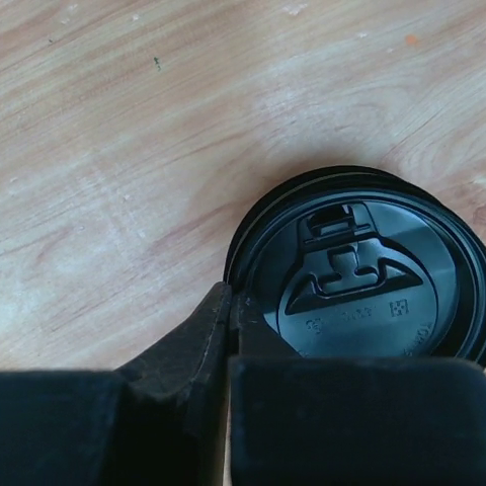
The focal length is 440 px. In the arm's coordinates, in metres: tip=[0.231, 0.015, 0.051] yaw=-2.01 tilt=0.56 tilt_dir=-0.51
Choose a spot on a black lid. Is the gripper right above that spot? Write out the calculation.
Black lid: pixel (372, 273)
Where the gripper would land: (232, 259)
Offset right in the picture ≈ 0.048 m
Offset up in the picture ≈ 0.005 m (measured parallel to the ground, though from here the point appears below the landing spot)
Picture right, in the arm's axes = (cos(yaw), sin(yaw)) = (cos(-2.01), sin(-2.01)) = (-0.425, -0.905)
Picture up, in the arm's axes = (-sin(yaw), cos(yaw)) = (0.905, -0.425)
Move = offset right × picture right + offset up × picture up = 0.048 × (-0.425, -0.905) + 0.005 × (0.905, -0.425) = (-0.016, -0.046) m
Goal = tip + move = (0.231, 0.015) + (-0.016, -0.046) = (0.215, -0.031) m
Length of the move = √((-0.016)² + (-0.046)²) = 0.049 m
Lined up (within 0.02 m)? 0.049 ≥ 0.02, so no
